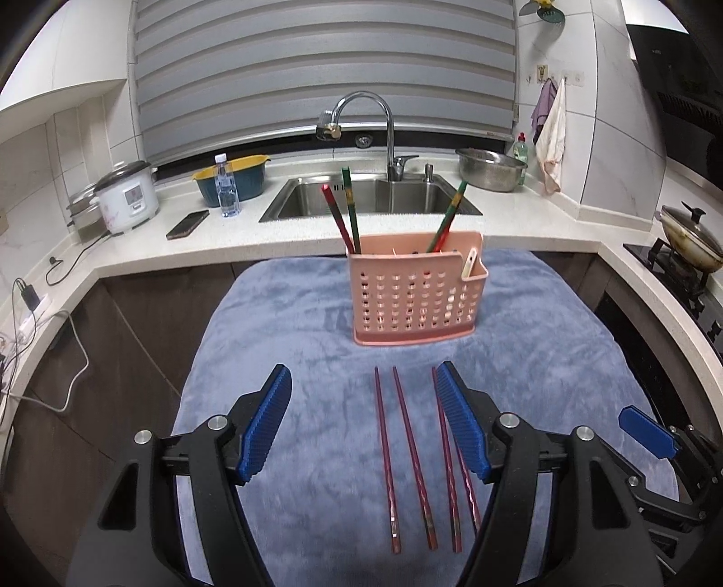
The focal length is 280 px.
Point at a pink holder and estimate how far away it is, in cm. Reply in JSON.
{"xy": [416, 294], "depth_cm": 34.3}
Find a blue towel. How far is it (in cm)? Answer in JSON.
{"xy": [280, 316], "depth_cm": 45.2}
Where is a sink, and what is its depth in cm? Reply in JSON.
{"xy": [371, 194], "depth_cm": 99.1}
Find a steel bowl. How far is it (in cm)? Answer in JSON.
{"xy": [490, 170], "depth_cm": 78.9}
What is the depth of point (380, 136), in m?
1.005
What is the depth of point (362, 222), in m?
0.617
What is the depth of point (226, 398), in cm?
32.4
